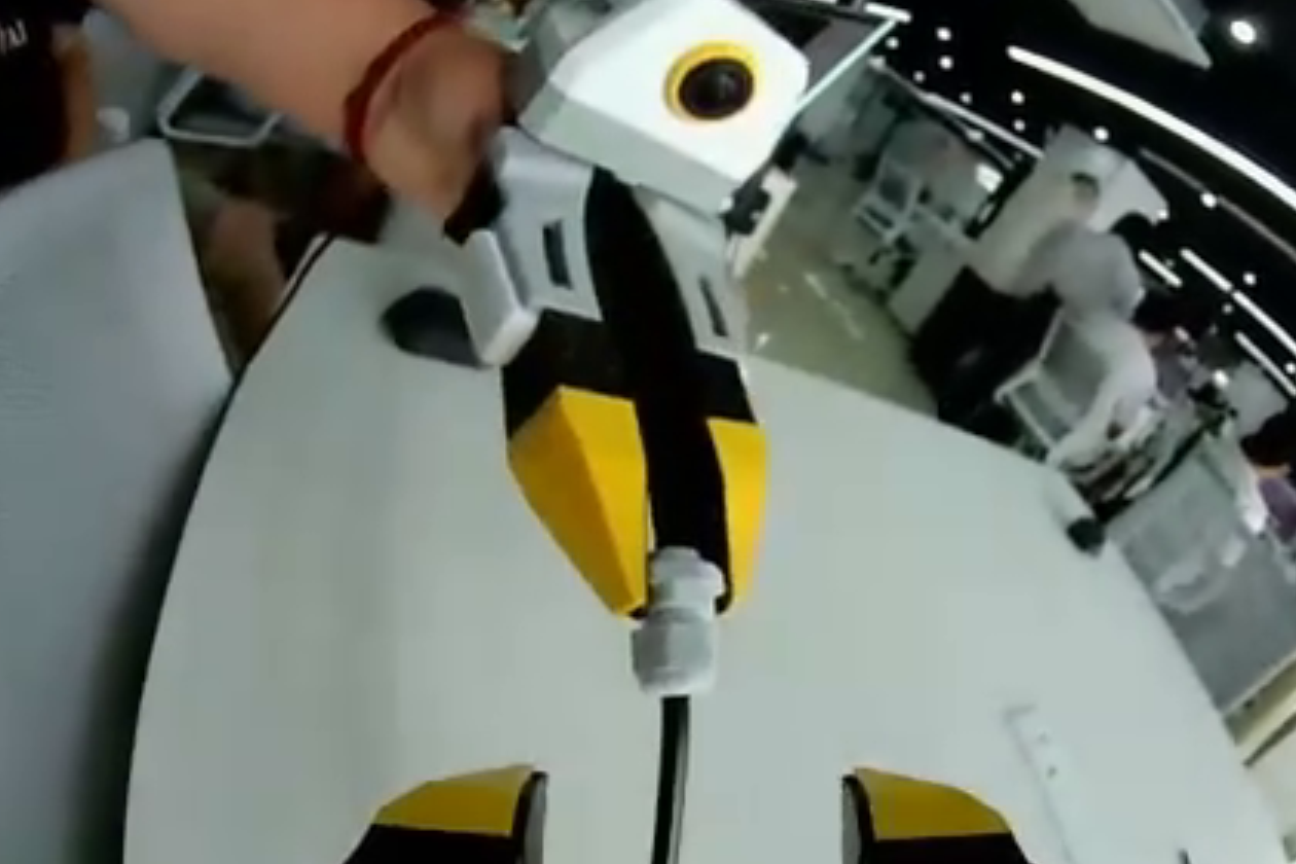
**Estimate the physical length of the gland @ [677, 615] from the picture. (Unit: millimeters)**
Approximately 31 mm.

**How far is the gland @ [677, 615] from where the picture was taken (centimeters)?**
Approximately 12.9 cm.

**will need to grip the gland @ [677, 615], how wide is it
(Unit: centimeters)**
Approximately 1.6 cm.

